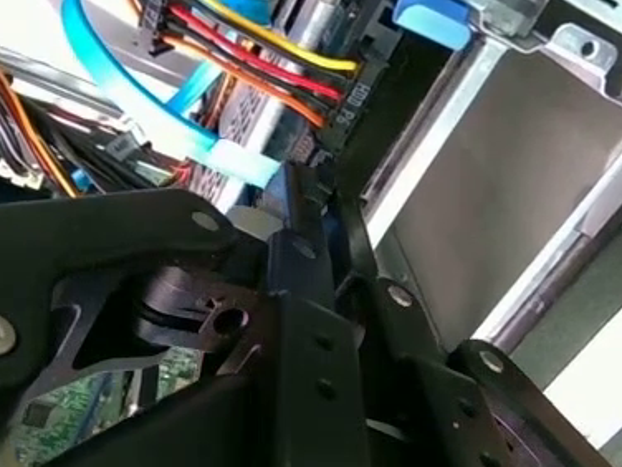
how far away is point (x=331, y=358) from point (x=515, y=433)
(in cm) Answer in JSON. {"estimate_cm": 4.0}
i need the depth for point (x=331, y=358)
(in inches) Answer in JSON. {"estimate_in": 3.5}
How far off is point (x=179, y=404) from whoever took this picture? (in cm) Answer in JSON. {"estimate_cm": 7.9}
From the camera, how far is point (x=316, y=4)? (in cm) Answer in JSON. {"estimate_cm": 15.6}
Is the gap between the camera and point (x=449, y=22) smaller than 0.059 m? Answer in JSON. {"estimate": false}
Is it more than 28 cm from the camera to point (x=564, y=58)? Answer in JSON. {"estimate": false}
